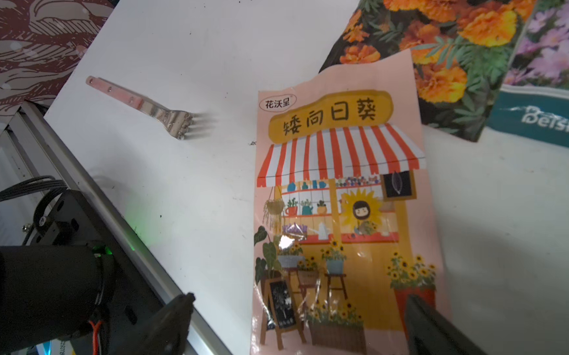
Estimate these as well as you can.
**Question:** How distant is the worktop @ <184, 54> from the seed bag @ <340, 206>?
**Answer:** 21.7 cm

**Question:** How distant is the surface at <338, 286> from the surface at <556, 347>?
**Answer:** 9.6 cm

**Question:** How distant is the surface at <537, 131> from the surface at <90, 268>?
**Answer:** 29.9 cm

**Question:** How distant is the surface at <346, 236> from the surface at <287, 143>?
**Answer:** 7.3 cm

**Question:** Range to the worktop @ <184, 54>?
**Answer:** 23.4 cm

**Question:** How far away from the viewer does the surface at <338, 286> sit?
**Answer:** 12.6 cm

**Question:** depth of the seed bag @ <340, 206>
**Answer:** 13.6 cm

